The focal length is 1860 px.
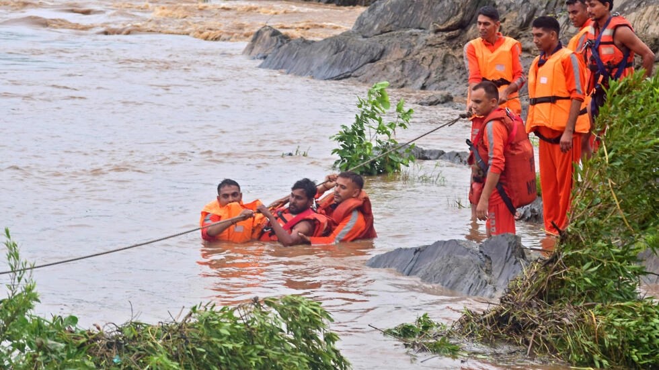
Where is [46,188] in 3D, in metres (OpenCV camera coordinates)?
(-3.57, 0.04, 23.44)

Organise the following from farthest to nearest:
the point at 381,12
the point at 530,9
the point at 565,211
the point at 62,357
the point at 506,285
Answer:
the point at 381,12, the point at 530,9, the point at 565,211, the point at 506,285, the point at 62,357

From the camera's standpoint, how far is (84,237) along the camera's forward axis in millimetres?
18344

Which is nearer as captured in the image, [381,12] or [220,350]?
[220,350]

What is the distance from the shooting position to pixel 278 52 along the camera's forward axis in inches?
2148

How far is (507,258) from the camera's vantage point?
524 inches

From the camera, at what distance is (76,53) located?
198 ft

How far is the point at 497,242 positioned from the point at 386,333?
2.35m

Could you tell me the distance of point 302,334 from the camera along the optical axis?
895 cm

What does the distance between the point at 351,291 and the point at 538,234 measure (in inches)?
168

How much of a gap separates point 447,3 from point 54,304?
33.5 metres

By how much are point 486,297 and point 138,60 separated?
4461 centimetres

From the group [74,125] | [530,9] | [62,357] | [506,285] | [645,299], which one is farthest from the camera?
[530,9]

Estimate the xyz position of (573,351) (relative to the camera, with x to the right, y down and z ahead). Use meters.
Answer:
(1.30, 0.88, 9.88)

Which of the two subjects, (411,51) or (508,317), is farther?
(411,51)

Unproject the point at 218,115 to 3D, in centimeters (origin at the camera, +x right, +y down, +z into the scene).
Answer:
(-224, -141, 3750)

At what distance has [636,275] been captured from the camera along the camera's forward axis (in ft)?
33.8

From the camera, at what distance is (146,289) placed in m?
14.5

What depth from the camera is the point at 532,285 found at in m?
10.7

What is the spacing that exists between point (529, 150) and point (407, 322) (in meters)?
3.25

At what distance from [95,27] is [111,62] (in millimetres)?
21762

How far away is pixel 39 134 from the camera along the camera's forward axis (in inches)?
1270

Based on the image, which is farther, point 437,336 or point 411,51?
point 411,51
